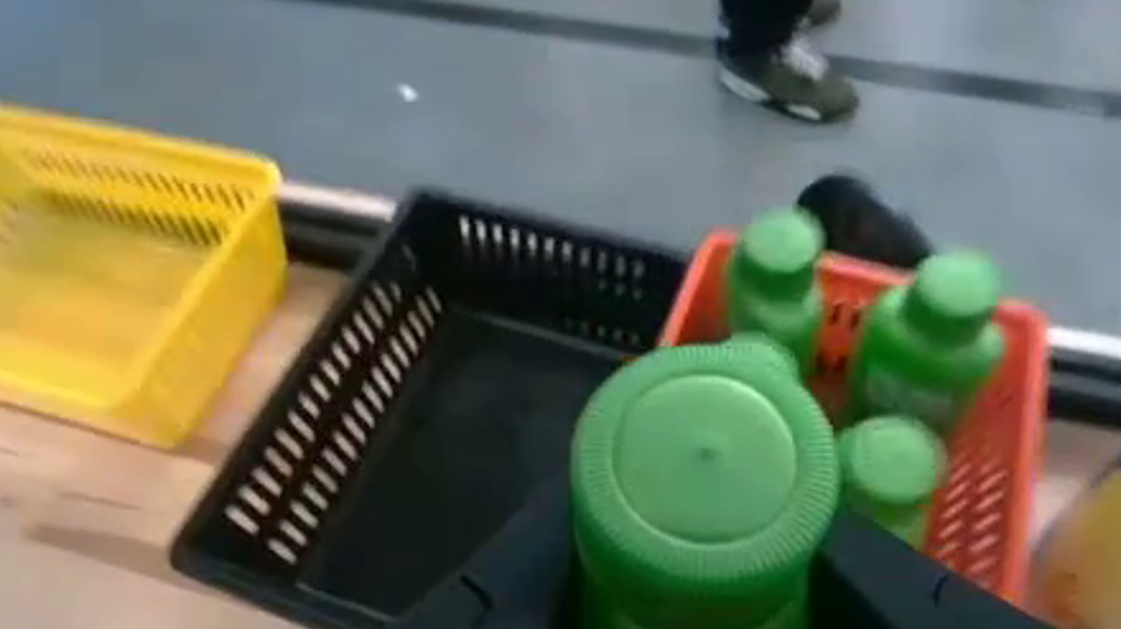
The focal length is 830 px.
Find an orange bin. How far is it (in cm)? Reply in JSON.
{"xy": [982, 500], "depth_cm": 24.7}
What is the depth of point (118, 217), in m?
0.36
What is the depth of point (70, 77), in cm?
177.9
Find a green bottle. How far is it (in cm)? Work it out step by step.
Position in the image: (931, 334)
Edge pixels: (867, 321), (1002, 355)
Size in the image = √((1002 − 867)² + (355 − 321)²) = 139 px
Real size ≈ 3.7 cm
Depth = focal length × real size ÷ size in the image = 830 × 3.7 ÷ 139 = 22.1 cm
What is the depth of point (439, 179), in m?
1.57
